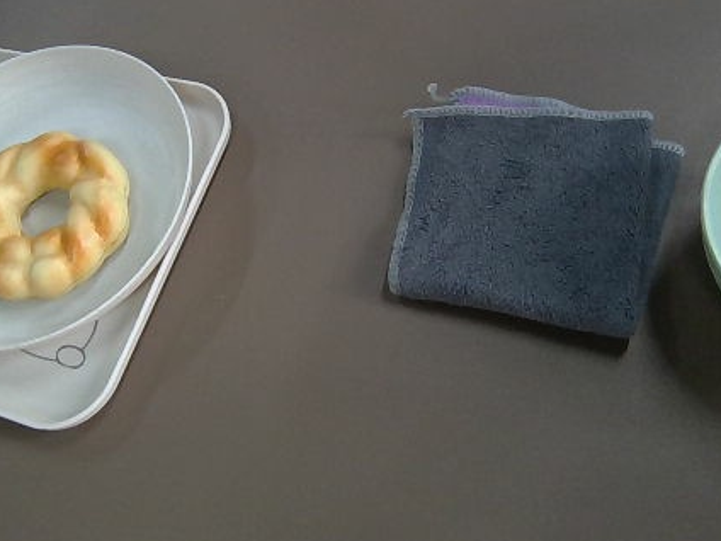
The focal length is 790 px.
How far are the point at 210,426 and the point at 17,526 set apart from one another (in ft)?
0.36

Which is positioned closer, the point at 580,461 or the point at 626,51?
the point at 580,461

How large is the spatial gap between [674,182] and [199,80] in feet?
0.94

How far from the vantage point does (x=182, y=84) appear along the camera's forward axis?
47.8 cm

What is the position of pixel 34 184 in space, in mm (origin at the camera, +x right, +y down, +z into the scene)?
(-190, -50, 455)

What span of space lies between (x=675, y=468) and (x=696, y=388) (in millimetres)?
38

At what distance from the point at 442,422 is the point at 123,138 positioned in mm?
258

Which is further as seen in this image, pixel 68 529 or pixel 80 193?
pixel 80 193

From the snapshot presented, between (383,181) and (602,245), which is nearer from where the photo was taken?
(602,245)

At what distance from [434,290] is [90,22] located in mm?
316

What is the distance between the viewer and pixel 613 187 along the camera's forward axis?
15.73 inches

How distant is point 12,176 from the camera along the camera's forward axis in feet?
1.48

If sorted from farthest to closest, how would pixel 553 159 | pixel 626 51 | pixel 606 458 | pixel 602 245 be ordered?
pixel 626 51 > pixel 553 159 > pixel 602 245 > pixel 606 458

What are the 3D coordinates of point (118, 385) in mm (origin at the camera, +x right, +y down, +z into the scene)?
(-128, 61, 415)

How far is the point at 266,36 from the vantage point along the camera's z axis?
0.50m

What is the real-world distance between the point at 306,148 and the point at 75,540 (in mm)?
241

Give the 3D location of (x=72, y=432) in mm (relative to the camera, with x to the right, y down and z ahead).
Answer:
(-151, 85, 409)

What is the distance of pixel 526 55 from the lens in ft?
1.49

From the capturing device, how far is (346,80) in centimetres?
47.1

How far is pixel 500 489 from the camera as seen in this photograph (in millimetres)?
359

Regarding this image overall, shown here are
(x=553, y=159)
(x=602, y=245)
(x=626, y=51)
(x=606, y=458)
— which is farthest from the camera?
(x=626, y=51)

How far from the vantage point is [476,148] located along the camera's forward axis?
16.70 inches

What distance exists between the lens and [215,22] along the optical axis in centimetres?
51.0
